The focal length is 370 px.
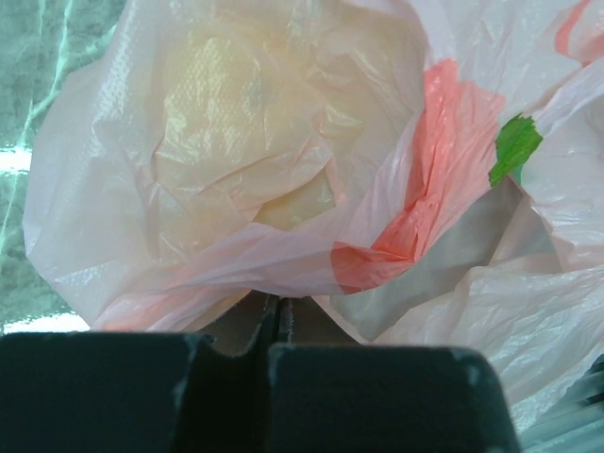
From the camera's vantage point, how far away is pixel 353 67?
0.211 metres

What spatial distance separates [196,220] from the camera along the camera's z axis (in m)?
0.208

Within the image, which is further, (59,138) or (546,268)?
(546,268)

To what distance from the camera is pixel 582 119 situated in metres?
0.239

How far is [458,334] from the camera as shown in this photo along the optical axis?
259mm

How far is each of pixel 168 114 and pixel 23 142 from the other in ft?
0.253

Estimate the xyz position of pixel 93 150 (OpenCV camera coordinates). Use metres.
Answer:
(-0.109, -0.041, 0.193)

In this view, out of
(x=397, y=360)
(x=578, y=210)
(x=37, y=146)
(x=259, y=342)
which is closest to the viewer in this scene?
(x=397, y=360)

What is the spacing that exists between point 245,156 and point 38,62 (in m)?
0.120

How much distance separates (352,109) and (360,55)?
0.098 ft

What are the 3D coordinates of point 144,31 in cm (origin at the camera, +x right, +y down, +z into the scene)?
(-8.3, -10.5, 19.4)

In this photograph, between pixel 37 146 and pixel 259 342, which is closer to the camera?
pixel 259 342

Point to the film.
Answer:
[283,160]

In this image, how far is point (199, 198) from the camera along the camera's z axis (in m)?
0.208

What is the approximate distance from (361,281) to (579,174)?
22.0 centimetres

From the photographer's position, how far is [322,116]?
0.219m

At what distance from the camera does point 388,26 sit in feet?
0.660

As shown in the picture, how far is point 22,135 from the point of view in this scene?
19.4 cm
